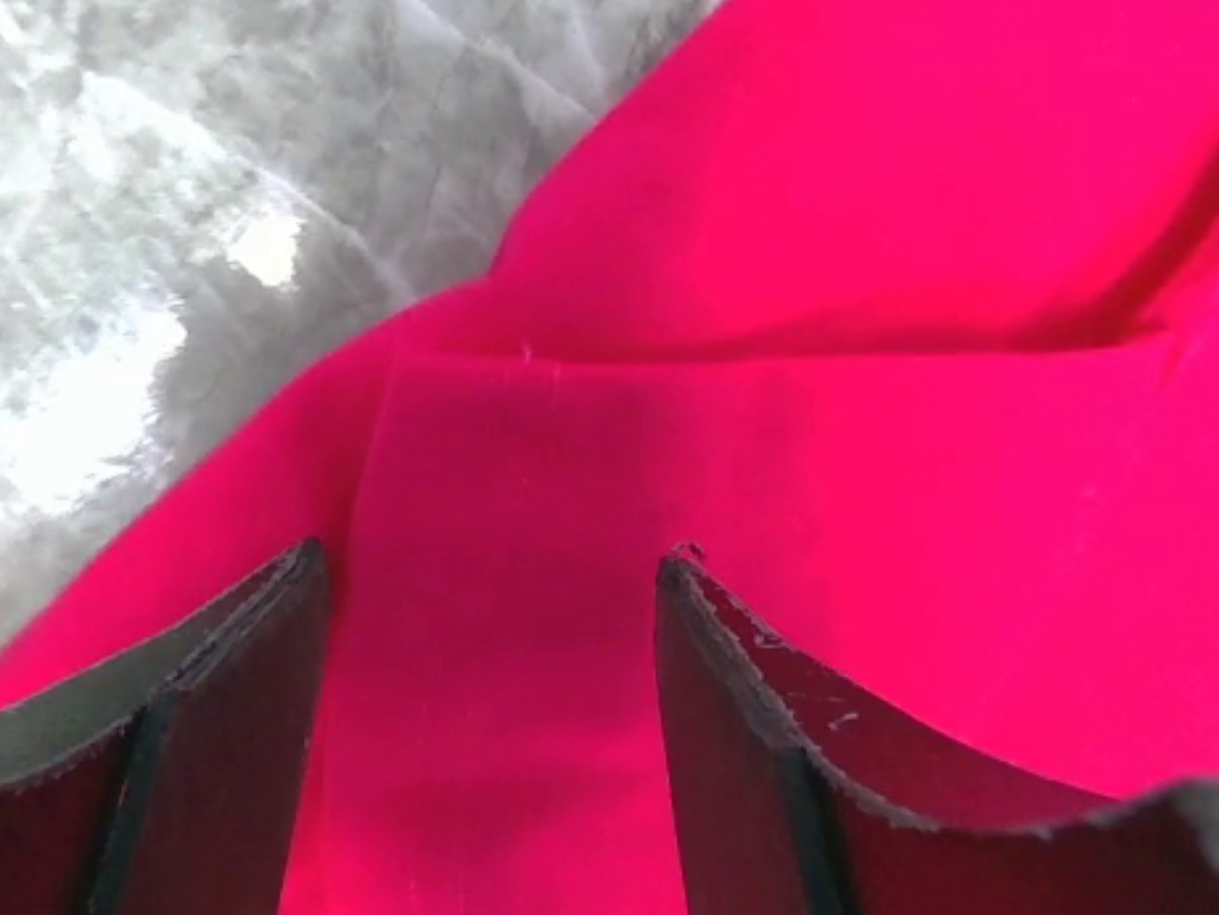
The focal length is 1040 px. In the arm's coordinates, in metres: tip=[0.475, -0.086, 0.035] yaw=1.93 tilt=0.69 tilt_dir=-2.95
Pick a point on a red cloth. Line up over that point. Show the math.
Red cloth: at (953, 294)
Going straight down, the gripper lands at: (485, 563)
Gap right in the picture: about 0.074 m
Gap up in the picture: about 0.040 m
Picture right, in the arm's axes = (cos(yaw), sin(yaw)) = (cos(1.93), sin(1.93)) = (-0.352, 0.936)
Picture up, in the arm's axes = (-sin(yaw), cos(yaw)) = (-0.936, -0.352)
Move = gap right * picture right + gap up * picture up = 0.074 * (-0.352, 0.936) + 0.040 * (-0.936, -0.352) = (-0.063, 0.055) m
Goal = tip + move = (0.475, -0.086) + (-0.063, 0.055) = (0.412, -0.031) m
Distance to move = sqrt((-0.063)^2 + 0.055^2) = 0.084 m
Already lined up (within 0.02 m)? 0.084 >= 0.02, so no
